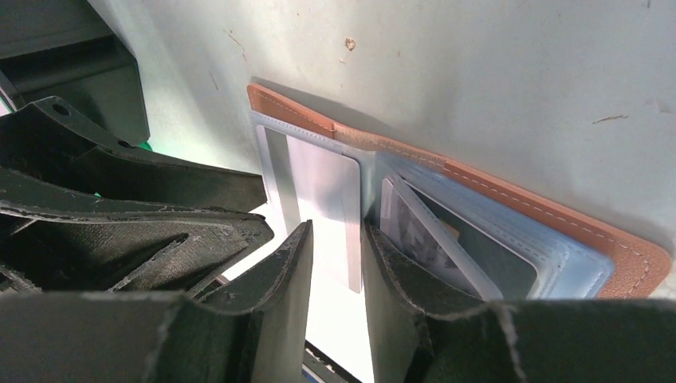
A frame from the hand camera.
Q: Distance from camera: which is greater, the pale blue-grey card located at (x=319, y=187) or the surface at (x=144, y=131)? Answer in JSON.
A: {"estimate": "surface at (x=144, y=131)"}
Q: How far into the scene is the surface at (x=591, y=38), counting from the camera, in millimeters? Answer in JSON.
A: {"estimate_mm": 70}
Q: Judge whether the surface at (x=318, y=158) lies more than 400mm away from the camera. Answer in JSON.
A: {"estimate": false}
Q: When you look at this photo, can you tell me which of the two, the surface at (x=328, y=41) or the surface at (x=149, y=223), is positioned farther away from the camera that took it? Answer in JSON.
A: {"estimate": "surface at (x=149, y=223)"}
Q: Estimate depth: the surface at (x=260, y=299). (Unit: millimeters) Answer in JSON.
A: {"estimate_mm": 72}
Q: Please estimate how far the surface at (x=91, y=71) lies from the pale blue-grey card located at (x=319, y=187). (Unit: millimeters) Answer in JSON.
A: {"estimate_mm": 197}
